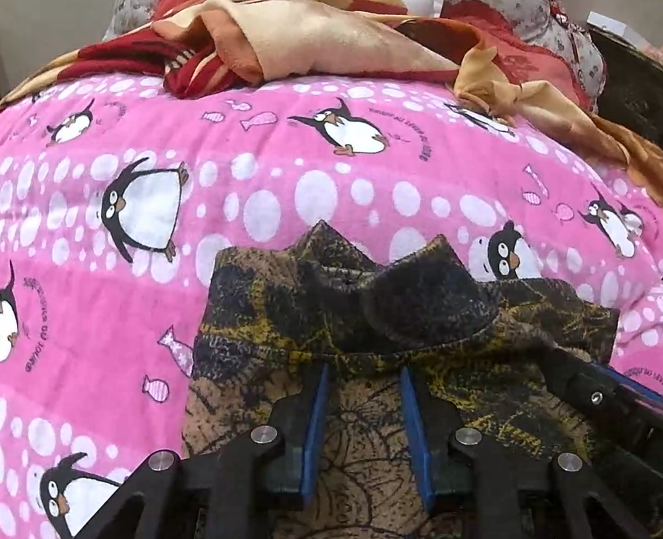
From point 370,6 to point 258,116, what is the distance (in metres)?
0.305

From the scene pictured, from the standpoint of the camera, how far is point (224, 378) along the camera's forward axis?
0.113 m

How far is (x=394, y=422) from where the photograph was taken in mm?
104

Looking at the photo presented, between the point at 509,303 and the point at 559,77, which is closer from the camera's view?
the point at 509,303

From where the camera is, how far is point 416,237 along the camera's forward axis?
138mm

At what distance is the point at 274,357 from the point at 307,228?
53 mm

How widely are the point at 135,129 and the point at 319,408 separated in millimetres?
185

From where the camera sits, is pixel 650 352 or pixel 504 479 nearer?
pixel 504 479

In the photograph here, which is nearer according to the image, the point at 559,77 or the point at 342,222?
the point at 342,222

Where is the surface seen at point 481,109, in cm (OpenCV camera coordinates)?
(11.5, -12.9, 22.9)

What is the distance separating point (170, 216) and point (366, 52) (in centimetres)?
19.2

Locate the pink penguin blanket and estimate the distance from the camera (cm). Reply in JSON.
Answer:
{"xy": [91, 197], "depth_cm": 14.7}

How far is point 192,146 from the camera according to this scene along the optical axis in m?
0.157

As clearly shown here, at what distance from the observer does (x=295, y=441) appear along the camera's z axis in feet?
0.257

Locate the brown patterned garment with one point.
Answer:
(367, 485)

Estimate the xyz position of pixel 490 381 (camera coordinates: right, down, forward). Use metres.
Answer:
(0.060, 0.042, 0.115)

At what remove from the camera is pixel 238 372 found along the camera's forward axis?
0.114m

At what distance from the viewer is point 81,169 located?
15.1 cm

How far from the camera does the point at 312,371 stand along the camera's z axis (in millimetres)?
110
